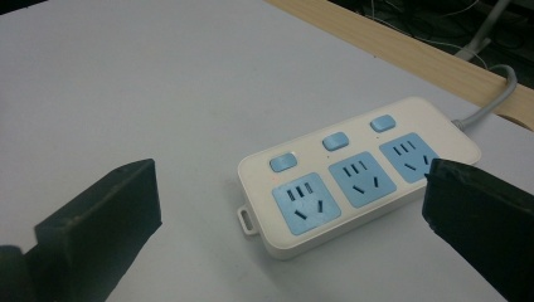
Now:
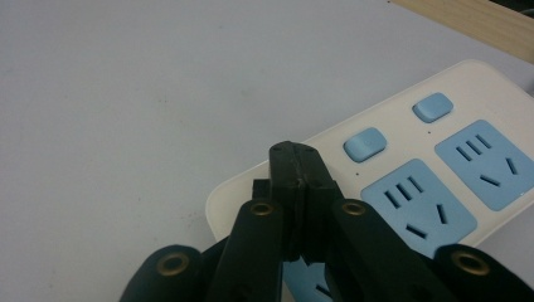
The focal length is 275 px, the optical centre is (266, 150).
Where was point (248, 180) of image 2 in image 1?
[263, 156]
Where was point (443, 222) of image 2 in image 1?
[376, 186]
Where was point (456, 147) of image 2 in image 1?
[393, 147]
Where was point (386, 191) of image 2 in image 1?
[344, 167]
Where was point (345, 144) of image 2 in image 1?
[323, 140]
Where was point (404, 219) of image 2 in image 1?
[352, 183]
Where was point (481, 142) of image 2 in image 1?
[410, 145]
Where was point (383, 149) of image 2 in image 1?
[346, 144]
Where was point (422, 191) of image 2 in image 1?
[366, 169]
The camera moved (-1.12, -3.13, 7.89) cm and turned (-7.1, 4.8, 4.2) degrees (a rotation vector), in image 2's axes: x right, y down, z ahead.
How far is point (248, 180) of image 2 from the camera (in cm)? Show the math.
In image 1: (263, 156)
Lens distortion: small
With the camera's turn undone = (263, 156) rotated by (7.1, -4.8, -4.2) degrees = (239, 123)
Shift in y = 123 - 180 = -57 px
Pixels from centre = 123 - 150 = -27 px
Depth = (focal length * move down - pixels from centre * move ahead) / shift = (275 * (-3.13) - (-27) * 7.89) / (-57) = (-860.75 - (-213.03)) / (-57) = -647.72 / (-57) = 11.4 cm
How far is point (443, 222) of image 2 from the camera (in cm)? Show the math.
In image 1: (376, 186)
Lens distortion: small
With the camera's turn undone = (376, 186) rotated by (7.1, -4.8, -4.2) degrees = (350, 144)
Shift in x = 350 - 443 = -93 px
Pixels from centre = 350 - 266 = 84 px
Depth = (focal length * move right - pixels from centre * move ahead) / shift = (275 * (-1.12) - 84 * 7.89) / (-93) = (-308 - 662.76) / (-93) = -970.76 / (-93) = 10.4 cm
